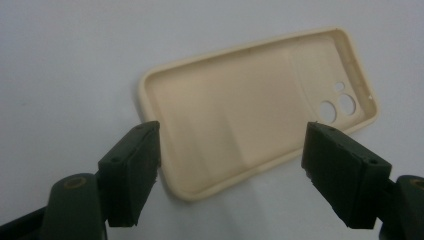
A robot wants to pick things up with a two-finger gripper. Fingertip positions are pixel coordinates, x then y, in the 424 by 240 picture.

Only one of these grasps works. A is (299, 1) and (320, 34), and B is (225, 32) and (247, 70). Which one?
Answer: B

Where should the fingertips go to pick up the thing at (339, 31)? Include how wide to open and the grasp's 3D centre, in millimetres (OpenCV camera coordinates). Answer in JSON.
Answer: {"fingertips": [[227, 35], [246, 66]], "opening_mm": 26, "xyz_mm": [18, -49, 154]}

